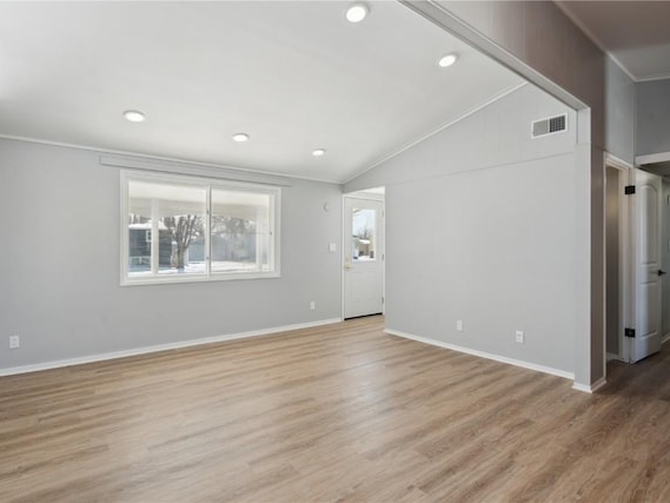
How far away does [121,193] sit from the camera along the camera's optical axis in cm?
421

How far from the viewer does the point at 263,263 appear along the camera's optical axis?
547 cm

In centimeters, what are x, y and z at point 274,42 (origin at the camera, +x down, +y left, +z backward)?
(-159, 46, -277)

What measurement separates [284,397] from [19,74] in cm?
329

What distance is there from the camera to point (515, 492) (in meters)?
1.90

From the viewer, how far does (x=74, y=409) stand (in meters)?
2.88

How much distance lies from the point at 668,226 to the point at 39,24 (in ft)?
22.0

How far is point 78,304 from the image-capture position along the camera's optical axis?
156 inches

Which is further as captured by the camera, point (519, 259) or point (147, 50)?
point (519, 259)

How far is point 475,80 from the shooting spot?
365 centimetres

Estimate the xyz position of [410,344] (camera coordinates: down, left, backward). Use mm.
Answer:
(1221, -991, -4749)

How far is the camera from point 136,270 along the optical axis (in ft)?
14.3

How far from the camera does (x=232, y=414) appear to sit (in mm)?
2798

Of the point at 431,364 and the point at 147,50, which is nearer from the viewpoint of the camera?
the point at 147,50

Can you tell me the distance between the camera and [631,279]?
3988mm

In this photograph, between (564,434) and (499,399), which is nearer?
(564,434)

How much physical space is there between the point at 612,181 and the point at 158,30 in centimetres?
486

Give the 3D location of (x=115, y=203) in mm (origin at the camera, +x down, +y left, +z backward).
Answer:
(-554, 2513, -4186)

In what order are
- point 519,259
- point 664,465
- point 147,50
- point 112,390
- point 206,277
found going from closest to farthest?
point 664,465
point 147,50
point 112,390
point 519,259
point 206,277

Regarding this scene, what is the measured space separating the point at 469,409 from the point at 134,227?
13.3 ft

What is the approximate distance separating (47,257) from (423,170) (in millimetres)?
4444

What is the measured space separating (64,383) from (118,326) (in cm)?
86

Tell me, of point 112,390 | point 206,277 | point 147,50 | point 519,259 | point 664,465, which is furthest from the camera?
point 206,277
